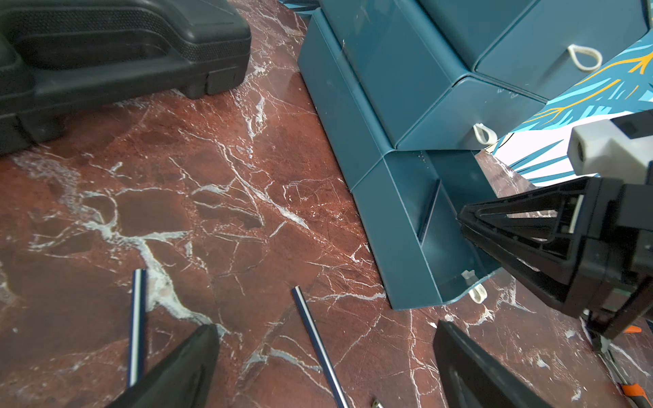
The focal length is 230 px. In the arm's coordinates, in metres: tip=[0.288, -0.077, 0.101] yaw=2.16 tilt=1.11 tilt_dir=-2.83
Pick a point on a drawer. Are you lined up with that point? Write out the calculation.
Drawer: pixel (359, 142)
Going straight down, the gripper lands at: (263, 343)
Offset right in the image: about 0.058 m
Offset up in the image: about 0.167 m
Image right, in the arm's axes = (cos(yaw), sin(yaw)) = (cos(2.16), sin(2.16)) = (-0.556, 0.831)
Image up, in the arm's axes = (-sin(yaw), cos(yaw)) = (-0.831, -0.556)
Move = offset right * image right + offset up * image up = 0.058 * (-0.556, 0.831) + 0.167 * (-0.831, -0.556) = (-0.171, -0.045) m
Goal = tip + move = (0.288, -0.077) + (-0.171, -0.045) = (0.117, -0.122) m
Length of the move = sqrt((-0.171)^2 + (-0.045)^2) = 0.177 m
Lined up (within 0.02 m)? 0.177 >= 0.02, so no
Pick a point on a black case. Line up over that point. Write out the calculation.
Black case: pixel (87, 53)
Going straight down, the gripper lands at: (263, 343)
Offset right in the image: about -0.164 m
Offset up in the image: about 0.169 m
Image right, in the arm's axes = (cos(yaw), sin(yaw)) = (cos(2.16), sin(2.16)) = (-0.556, 0.831)
Image up, in the arm's axes = (-sin(yaw), cos(yaw)) = (-0.831, -0.556)
Move = offset right * image right + offset up * image up = -0.164 * (-0.556, 0.831) + 0.169 * (-0.831, -0.556) = (-0.049, -0.230) m
Goal = tip + move = (0.288, -0.077) + (-0.049, -0.230) = (0.239, -0.307) m
Length of the move = sqrt((-0.049)^2 + (-0.230)^2) = 0.235 m
Lined up before moving (within 0.02 m)? 0.235 >= 0.02, so no
